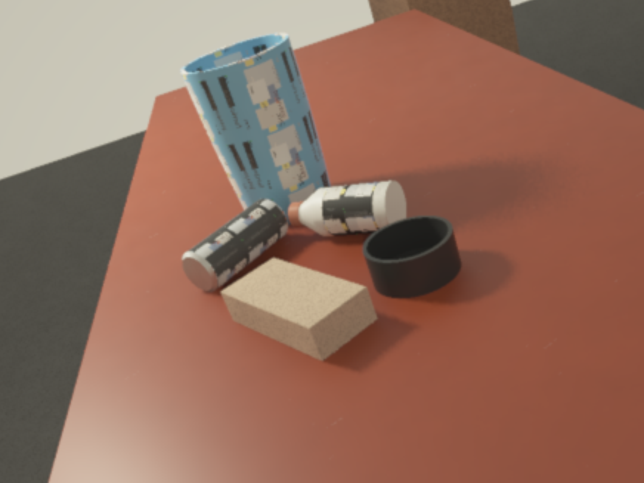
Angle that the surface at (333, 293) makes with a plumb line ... 90°
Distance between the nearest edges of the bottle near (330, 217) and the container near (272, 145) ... 3 centimeters
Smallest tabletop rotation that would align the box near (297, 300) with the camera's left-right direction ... 51°
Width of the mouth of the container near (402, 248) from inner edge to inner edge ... 8 centimeters
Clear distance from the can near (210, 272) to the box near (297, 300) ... 6 centimeters
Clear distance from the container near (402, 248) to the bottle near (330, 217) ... 4 centimeters
